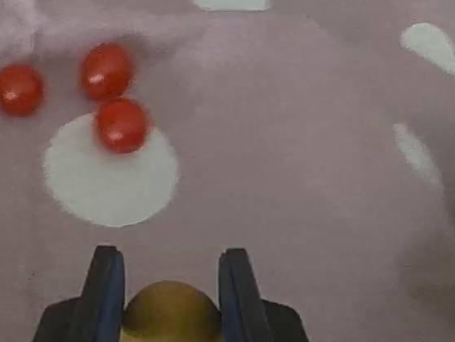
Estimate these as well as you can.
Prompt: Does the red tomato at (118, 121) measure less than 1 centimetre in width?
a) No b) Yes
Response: a

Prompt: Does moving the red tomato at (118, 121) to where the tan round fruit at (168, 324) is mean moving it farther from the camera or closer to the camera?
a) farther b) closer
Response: b

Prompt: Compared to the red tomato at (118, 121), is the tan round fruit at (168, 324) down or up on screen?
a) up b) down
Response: b

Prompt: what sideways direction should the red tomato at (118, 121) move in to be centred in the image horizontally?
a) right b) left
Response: a

